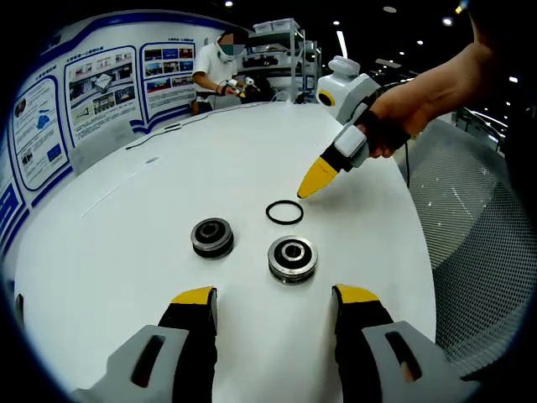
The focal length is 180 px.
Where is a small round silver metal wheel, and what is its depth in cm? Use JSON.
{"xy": [291, 253], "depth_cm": 14.2}
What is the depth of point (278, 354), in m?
0.091
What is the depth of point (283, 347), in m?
0.096
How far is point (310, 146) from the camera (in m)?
0.403
